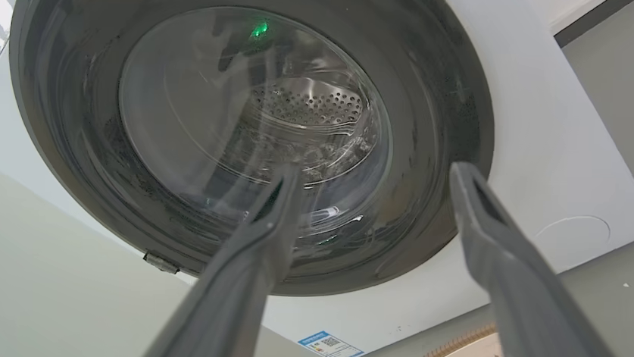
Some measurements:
How much distance separates the camera from the surface at column 232, row 209?
[1] 1113 millimetres
[2] 529 millimetres
[3] 2338 millimetres
[4] 252 millimetres
2

Estimate the camera's range to the surface at column 134, row 38.
[1] 180 millimetres
[2] 369 millimetres
[3] 757 millimetres
2

How far is the surface at column 250, row 11 from me, looking through this camera?
[1] 338 millimetres
[2] 163 millimetres
[3] 78 millimetres
1

